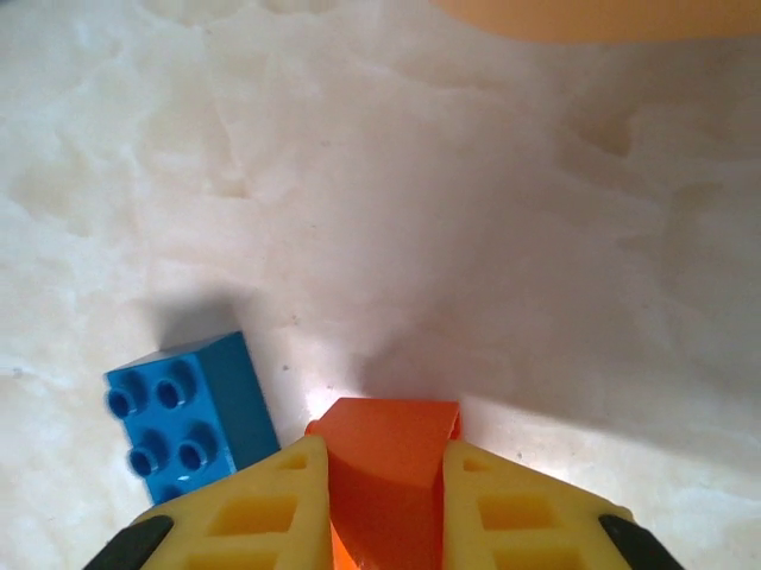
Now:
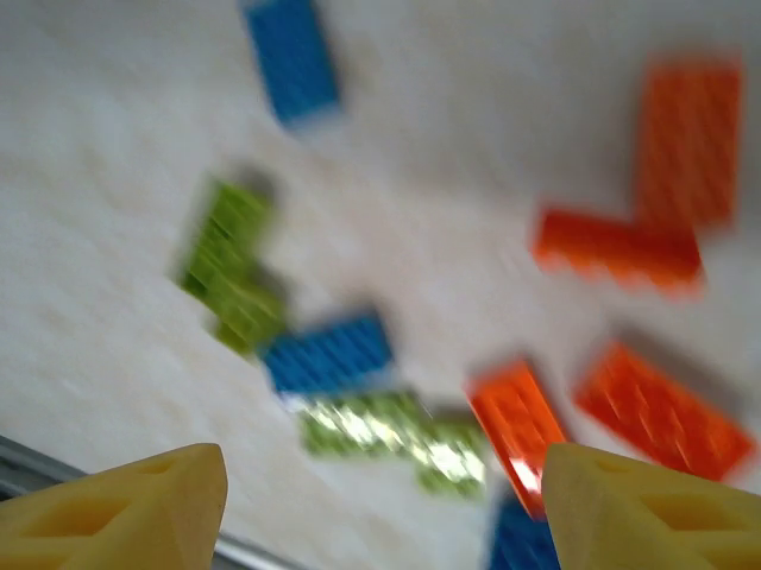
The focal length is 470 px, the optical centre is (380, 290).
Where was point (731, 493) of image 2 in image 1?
on the gripper
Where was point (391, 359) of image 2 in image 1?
out of view
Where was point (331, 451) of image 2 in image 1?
out of view
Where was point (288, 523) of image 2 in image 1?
out of view
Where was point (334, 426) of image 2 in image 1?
out of view
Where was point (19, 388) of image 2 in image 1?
out of view
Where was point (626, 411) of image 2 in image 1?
out of view
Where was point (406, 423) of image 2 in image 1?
out of view
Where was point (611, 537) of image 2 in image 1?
on the gripper
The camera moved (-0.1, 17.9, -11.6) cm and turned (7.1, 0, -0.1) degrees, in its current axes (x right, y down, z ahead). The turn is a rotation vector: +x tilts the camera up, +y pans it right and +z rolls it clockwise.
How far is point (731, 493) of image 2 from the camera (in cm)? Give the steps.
In image 1: it moves with the camera, so can't triangulate
Estimated depth ~ 7.0 cm
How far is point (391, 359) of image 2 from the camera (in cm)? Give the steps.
In image 1: out of view, so can't triangulate
Estimated depth ~ 23.6 cm
